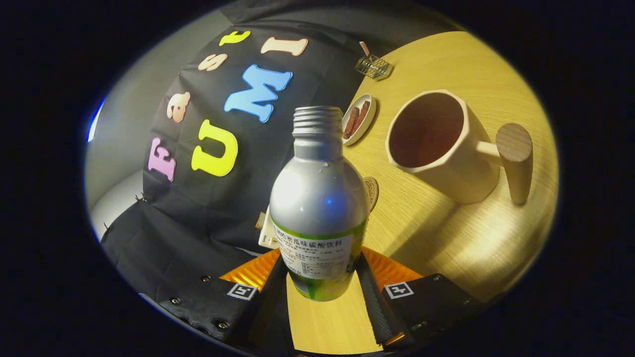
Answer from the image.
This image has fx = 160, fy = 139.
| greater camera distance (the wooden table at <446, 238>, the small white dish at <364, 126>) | The small white dish. |
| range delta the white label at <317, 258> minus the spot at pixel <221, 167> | -65 cm. |
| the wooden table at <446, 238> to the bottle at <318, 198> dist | 18 cm. |
